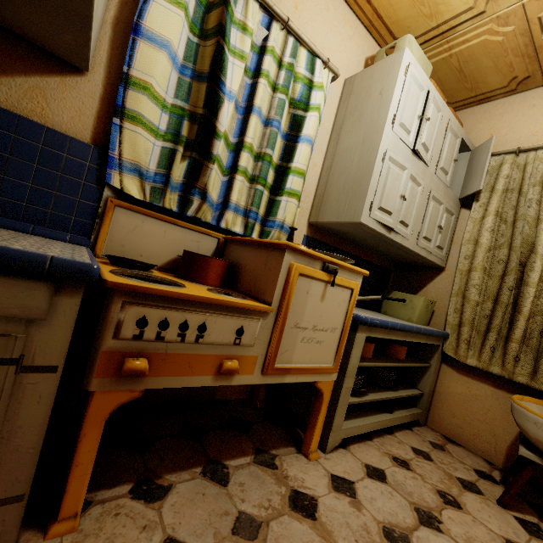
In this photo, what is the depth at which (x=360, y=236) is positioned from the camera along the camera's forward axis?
6.67 feet

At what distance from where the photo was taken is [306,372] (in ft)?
4.31

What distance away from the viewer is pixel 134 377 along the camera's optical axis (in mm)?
872

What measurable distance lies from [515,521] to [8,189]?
9.24ft

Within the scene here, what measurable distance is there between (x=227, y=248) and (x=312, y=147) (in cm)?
94

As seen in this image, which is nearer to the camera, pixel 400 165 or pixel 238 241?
pixel 238 241

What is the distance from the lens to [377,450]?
5.62 ft

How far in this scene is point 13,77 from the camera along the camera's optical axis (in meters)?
1.06

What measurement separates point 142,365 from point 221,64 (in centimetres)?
145

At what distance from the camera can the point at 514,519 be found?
1406 millimetres

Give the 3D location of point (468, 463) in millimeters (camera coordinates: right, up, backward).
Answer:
(1347, -1313, -1854)

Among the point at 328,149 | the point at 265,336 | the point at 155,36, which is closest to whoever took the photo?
the point at 265,336

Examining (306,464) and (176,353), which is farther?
(306,464)

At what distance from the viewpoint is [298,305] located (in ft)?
4.03

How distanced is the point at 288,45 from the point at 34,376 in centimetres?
203

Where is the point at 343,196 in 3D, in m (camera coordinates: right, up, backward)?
(0.48, 0.50, -1.82)

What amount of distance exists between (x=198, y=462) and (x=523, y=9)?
126 inches

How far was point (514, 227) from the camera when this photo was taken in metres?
2.10

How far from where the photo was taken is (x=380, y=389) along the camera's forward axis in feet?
6.75

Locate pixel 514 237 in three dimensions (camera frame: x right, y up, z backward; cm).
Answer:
(186, 26, -208)

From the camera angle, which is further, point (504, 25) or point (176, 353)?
point (504, 25)

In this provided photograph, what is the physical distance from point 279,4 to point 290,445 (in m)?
2.61

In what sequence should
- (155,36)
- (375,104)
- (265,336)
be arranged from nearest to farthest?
(265,336) < (155,36) < (375,104)
